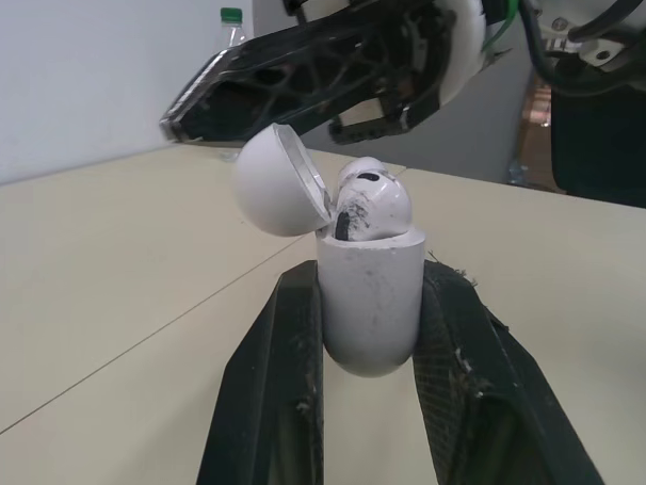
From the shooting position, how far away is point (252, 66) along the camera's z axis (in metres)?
0.104

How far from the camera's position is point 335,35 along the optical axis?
0.122 meters

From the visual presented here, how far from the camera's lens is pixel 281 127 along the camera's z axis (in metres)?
0.081

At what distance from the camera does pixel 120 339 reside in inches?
11.35

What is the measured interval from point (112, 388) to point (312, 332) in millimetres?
232

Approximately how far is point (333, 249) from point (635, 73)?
0.697ft

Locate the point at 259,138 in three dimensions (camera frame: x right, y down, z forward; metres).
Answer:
(-0.012, -0.020, 0.079)

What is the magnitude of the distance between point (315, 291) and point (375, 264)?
13mm

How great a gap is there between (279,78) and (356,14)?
40mm

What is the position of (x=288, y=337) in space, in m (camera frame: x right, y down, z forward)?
(-0.005, 0.015, 0.066)

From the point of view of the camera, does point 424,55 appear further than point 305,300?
Yes

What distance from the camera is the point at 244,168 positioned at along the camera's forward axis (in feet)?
0.258

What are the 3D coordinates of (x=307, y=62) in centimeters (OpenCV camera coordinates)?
(-0.4, -5.1, 11.7)

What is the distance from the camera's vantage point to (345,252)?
7.3 centimetres

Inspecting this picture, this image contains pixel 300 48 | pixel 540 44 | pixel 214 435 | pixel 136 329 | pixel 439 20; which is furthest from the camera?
pixel 136 329

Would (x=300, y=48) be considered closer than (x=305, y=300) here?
No

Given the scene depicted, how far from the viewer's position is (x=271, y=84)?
11.1 cm

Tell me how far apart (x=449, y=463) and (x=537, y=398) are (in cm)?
1.8

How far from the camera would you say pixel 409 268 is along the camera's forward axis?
74 mm

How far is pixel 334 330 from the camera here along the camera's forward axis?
0.259ft

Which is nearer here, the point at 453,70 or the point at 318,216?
the point at 318,216

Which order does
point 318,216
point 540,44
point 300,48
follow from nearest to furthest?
1. point 318,216
2. point 300,48
3. point 540,44
